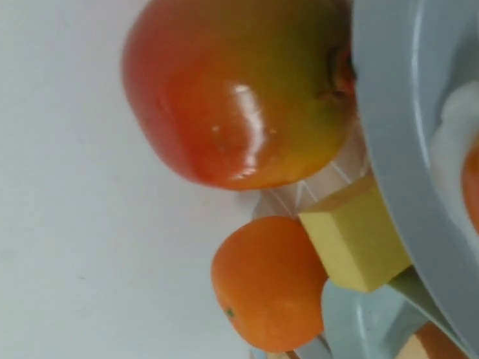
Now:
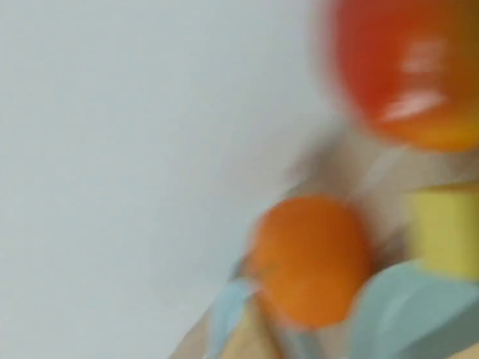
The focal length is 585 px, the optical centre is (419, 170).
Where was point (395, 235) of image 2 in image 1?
hidden
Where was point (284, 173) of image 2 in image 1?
[226, 207]
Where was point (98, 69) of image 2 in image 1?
out of view
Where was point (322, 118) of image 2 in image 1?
hidden
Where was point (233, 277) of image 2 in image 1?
hidden
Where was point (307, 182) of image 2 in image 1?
[255, 204]
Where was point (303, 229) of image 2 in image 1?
[240, 269]
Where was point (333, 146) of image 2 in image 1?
hidden
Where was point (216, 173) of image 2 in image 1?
[153, 237]
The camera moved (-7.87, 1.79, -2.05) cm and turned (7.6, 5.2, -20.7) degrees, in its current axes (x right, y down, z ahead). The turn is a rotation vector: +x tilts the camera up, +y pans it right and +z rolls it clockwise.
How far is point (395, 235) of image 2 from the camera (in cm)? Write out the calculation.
Same point in image 1: hidden, so can't triangulate
Depth ≈ 32.9 cm
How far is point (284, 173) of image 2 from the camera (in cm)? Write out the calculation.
Same point in image 1: (226, 207)
Lens distortion: small
With the camera's turn undone = (226, 207) rotated by (-7.6, -5.2, 20.7) degrees = (149, 203)
Parallax in x = 149 - 284 = -135 px
Pixels from centre = 149 - 419 = -270 px
Depth = (focal length · move right - pixels from centre · move ahead) / parallax = (585 · (-7.87) - (-270) · (-2.05)) / (-135) = (-4603.95 - 553.5) / (-135) = -5157.45 / (-135) = 38.2 cm
